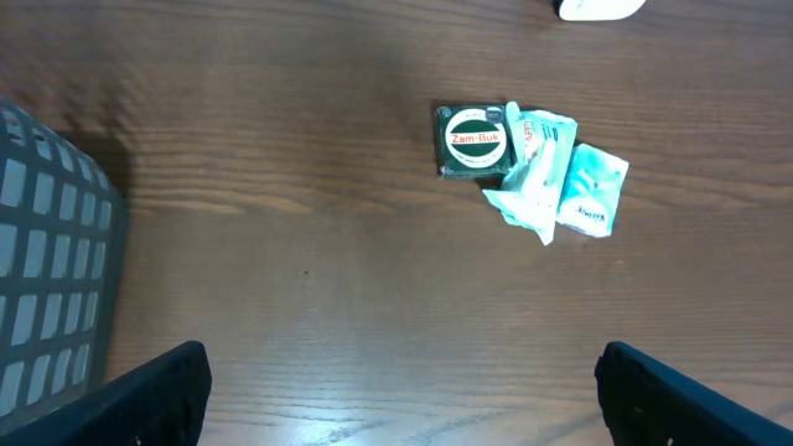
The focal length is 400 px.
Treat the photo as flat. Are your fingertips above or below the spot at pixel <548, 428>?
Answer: above
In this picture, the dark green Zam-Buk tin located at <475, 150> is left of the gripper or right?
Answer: right
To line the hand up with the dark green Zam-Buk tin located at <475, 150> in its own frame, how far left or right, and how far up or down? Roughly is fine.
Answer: right 7 centimeters / down 3 centimeters
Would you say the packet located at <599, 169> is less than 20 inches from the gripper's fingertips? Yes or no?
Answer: yes
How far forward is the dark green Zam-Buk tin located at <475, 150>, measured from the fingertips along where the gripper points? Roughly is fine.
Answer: 28 centimeters
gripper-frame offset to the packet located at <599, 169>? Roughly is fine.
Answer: right 18 centimeters / down 4 centimeters / forward 28 centimeters
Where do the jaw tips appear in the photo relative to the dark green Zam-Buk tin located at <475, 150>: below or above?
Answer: below
